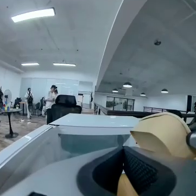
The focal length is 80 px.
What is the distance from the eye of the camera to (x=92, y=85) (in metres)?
5.398

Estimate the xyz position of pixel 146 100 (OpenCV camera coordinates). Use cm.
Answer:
(396.0, 12.7, 598.1)

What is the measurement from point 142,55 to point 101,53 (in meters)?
2.019

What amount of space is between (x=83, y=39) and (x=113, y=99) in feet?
15.997

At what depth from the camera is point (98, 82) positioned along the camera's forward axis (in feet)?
14.035

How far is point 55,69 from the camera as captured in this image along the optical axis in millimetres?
5049

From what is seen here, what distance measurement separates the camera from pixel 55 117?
1.334m

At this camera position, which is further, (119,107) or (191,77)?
(119,107)

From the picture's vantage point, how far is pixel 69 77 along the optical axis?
5.190m

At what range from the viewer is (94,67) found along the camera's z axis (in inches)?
206.70

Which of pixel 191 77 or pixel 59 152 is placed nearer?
pixel 59 152

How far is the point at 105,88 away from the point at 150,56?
4.345 meters

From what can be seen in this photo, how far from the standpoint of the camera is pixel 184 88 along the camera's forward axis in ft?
11.389

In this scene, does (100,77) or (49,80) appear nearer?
(100,77)

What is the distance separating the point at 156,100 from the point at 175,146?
22.903 ft

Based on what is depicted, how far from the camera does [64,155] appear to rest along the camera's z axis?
1.100ft

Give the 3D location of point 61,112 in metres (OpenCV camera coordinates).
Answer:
(-0.604, 0.221, 1.351)

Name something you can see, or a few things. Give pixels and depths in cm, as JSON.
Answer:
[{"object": "container", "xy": [164, 135], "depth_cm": 8.0}]
